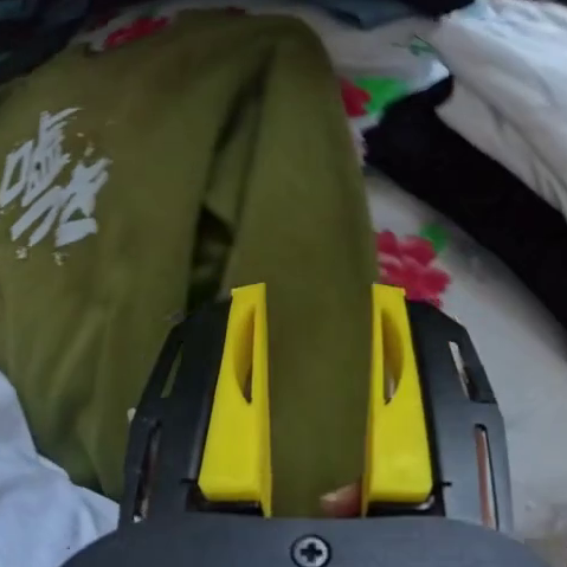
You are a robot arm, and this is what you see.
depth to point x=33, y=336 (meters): 0.298
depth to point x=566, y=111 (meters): 0.177
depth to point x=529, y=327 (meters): 0.237
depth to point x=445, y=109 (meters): 0.253
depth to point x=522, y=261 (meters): 0.230
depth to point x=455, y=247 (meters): 0.270
